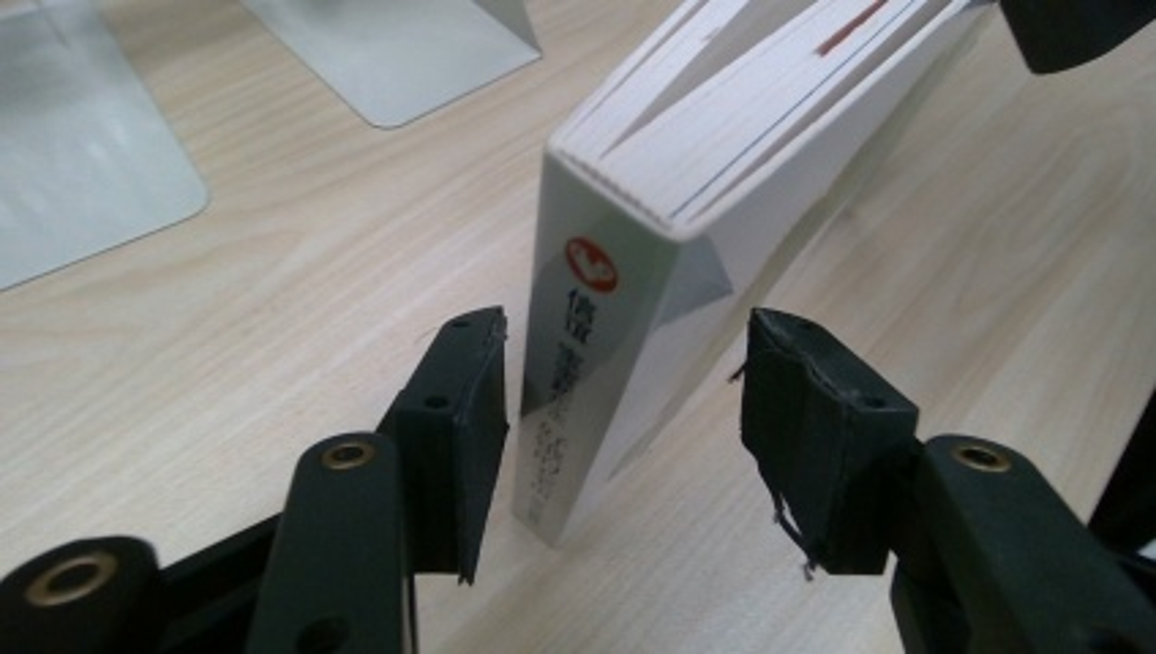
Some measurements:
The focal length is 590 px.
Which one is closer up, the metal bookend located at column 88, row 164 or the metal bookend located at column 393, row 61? the metal bookend located at column 88, row 164
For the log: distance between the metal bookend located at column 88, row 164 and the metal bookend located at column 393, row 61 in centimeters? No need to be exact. about 12 centimeters
